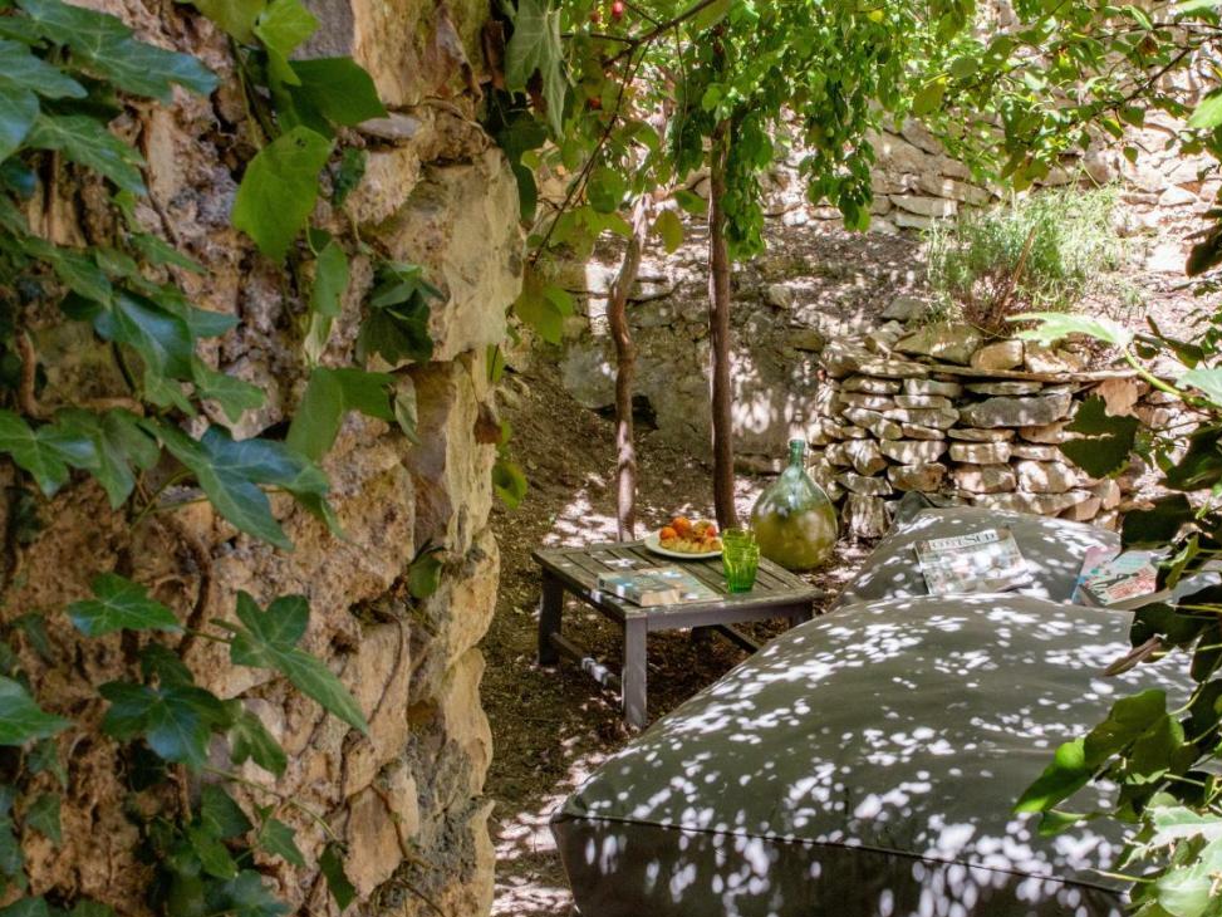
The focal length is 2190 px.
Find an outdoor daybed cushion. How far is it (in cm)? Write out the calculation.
Pixel: (867, 825)
Edges: (578, 903), (1181, 695)
Apparent span = √((1181 - 578)² + (903 - 695)²) = 638 px
Physical span ≈ 125.0 cm
Distance = focal length × physical span / apparent span = 2190 × 125.0 / 638 = 429.1 cm
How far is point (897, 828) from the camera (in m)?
4.191
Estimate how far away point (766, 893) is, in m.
4.224
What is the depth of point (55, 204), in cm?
258.0
